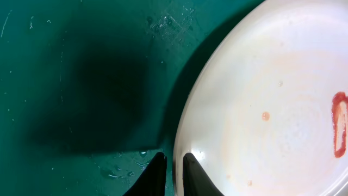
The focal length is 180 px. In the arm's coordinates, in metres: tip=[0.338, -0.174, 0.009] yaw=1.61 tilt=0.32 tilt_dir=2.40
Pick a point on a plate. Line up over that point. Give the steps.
Plate: pixel (261, 109)
Where the gripper would land: (168, 149)
Error right in the image ≈ 0.058 m
Error up in the image ≈ 0.024 m
Image right, in the arm's axes = (cos(yaw), sin(yaw)) = (cos(1.61), sin(1.61)) = (-0.039, 0.999)
Image up, in the arm's axes = (-sin(yaw), cos(yaw)) = (-0.999, -0.039)
Move = error right × image right + error up × image up = 0.058 × (-0.039, 0.999) + 0.024 × (-0.999, -0.039) = (-0.026, 0.057) m
Goal = tip + move = (0.338, -0.174) + (-0.026, 0.057) = (0.312, -0.117) m
Distance to move = √((-0.026)² + 0.057²) = 0.063 m
Already lined up (within 0.02 m)? 0.063 ≥ 0.02, so no
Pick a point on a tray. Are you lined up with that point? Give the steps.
Tray: pixel (266, 98)
Where the gripper would land: (168, 149)
Error right in the image ≈ 0.061 m
Error up in the image ≈ 0.031 m
Image right, in the arm's axes = (cos(yaw), sin(yaw)) = (cos(1.61), sin(1.61)) = (-0.039, 0.999)
Image up, in the arm's axes = (-sin(yaw), cos(yaw)) = (-0.999, -0.039)
Move = error right × image right + error up × image up = 0.061 × (-0.039, 0.999) + 0.031 × (-0.999, -0.039) = (-0.033, 0.060) m
Goal = tip + move = (0.338, -0.174) + (-0.033, 0.060) = (0.305, -0.114) m
Distance to move = √((-0.033)² + 0.060²) = 0.068 m
Lined up (within 0.02 m)? 0.068 ≥ 0.02, so no
